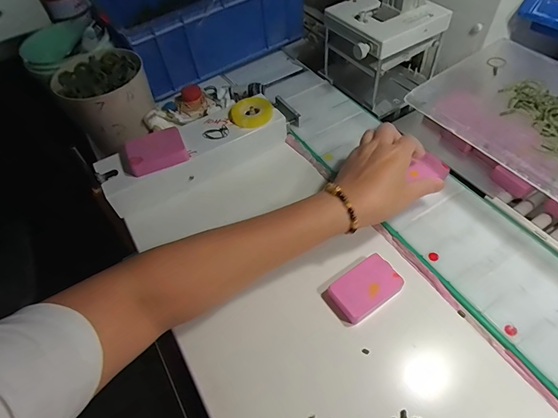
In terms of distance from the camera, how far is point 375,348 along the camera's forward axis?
351mm

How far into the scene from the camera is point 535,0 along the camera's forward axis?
445 millimetres

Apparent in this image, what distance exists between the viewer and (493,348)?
1.107ft

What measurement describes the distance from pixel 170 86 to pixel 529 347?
603mm

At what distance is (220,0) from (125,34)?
0.155 meters

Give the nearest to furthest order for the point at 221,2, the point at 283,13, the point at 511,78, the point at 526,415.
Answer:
the point at 526,415 → the point at 511,78 → the point at 221,2 → the point at 283,13

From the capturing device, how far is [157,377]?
40.7 centimetres

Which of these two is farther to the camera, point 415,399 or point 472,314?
point 472,314

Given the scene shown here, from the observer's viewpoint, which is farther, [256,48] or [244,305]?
[256,48]

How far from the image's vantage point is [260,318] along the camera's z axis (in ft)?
1.263

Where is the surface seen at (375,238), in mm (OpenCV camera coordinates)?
(113, 34, 417)

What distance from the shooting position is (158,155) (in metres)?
0.446

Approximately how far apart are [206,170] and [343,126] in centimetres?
20.9

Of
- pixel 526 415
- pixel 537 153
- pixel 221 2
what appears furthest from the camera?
pixel 221 2

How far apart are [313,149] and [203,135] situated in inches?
6.09

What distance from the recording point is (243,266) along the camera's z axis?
32.8 centimetres

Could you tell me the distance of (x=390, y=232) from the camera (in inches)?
16.39

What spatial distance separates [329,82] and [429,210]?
0.292 m

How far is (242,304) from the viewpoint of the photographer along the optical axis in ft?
1.272

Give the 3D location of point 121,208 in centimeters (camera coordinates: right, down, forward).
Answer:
(-20.0, 0.0, 45.8)

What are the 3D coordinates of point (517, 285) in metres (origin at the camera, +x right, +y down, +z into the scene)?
(0.241, 0.077, 0.363)

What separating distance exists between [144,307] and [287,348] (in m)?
0.160
